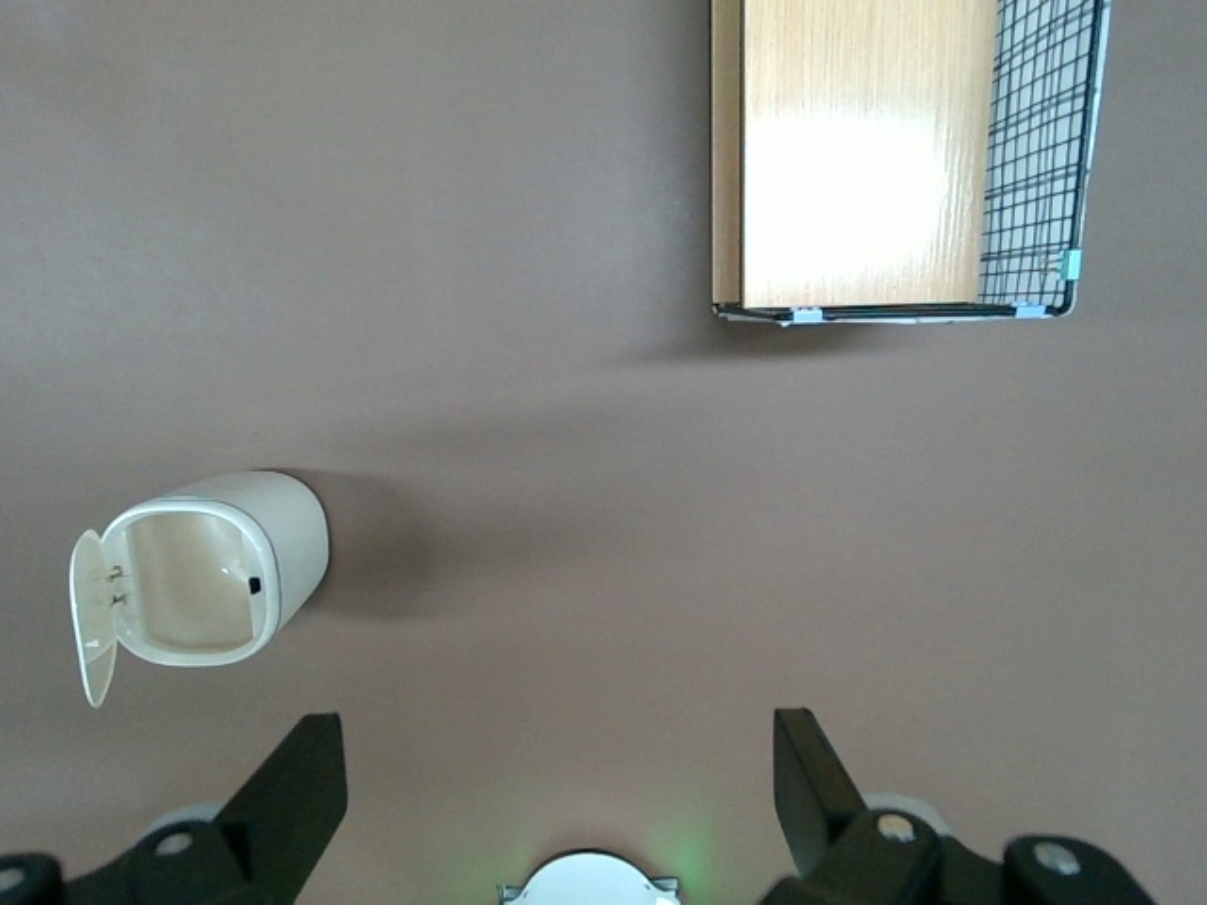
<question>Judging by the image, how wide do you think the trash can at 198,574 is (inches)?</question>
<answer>5.3 in</answer>
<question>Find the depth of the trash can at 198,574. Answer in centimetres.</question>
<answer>60.8 cm</answer>
